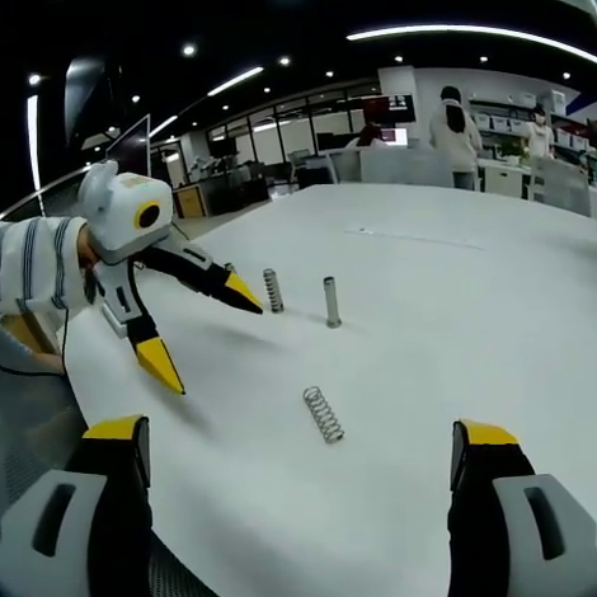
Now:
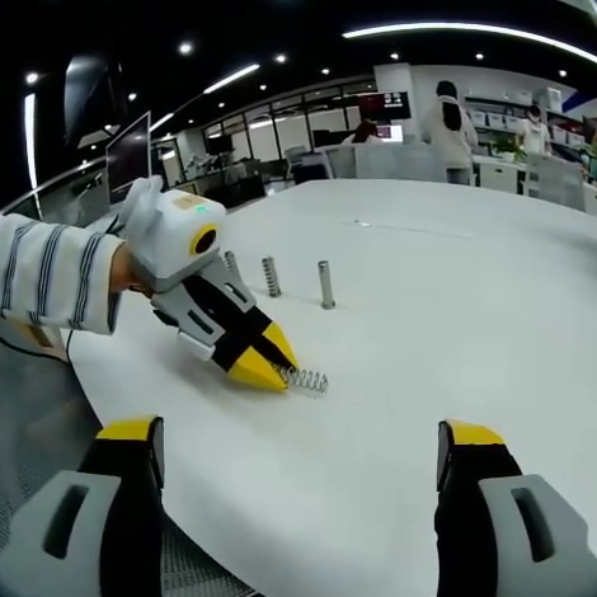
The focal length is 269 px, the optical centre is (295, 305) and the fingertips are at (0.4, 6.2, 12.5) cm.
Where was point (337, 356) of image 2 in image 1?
[343, 375]
